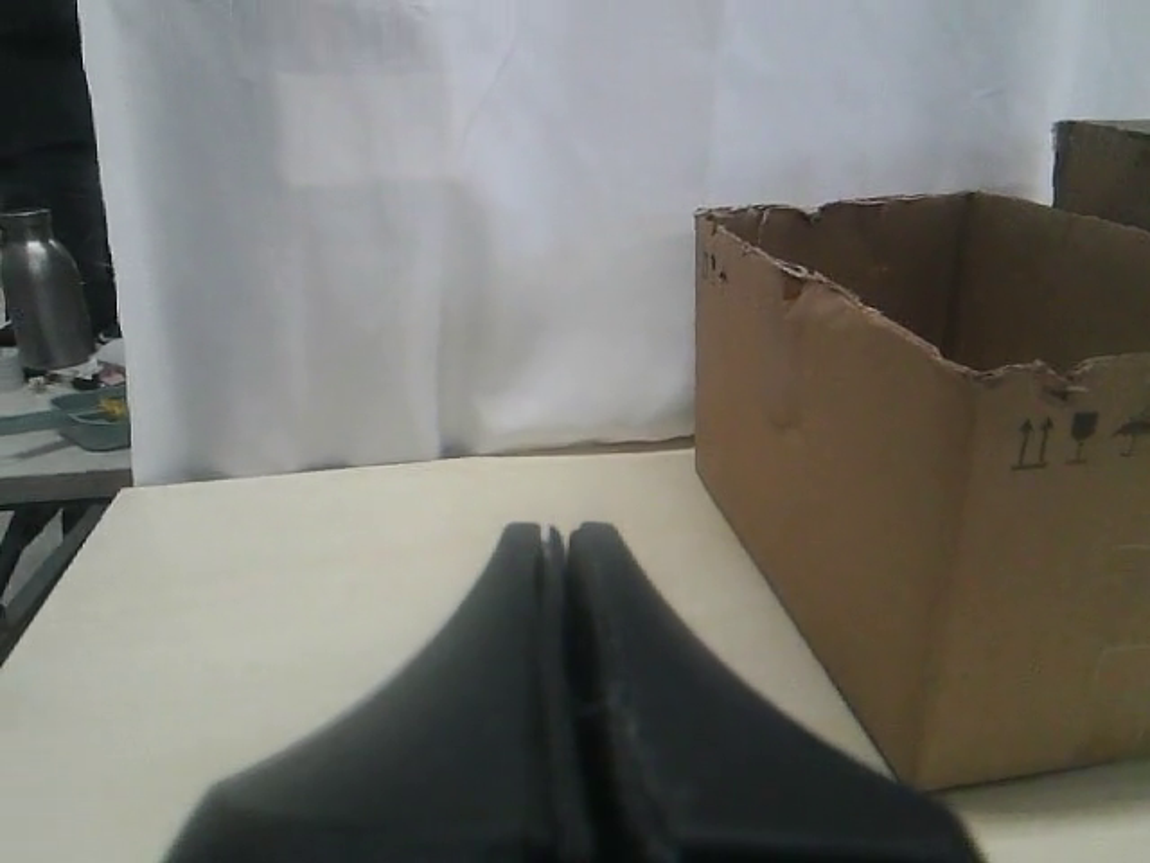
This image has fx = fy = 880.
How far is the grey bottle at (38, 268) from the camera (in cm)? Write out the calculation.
True span ≈ 16.1 cm
Edges: (27, 210), (57, 367)
Span in the image = √((57 − 27)² + (367 − 210)²) = 160 px
Distance = focal length × true span ÷ span in the image = 880 × 16.1 ÷ 160 = 88.6 cm
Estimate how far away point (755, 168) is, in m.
0.659
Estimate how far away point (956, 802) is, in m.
0.381
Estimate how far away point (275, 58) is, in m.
0.571
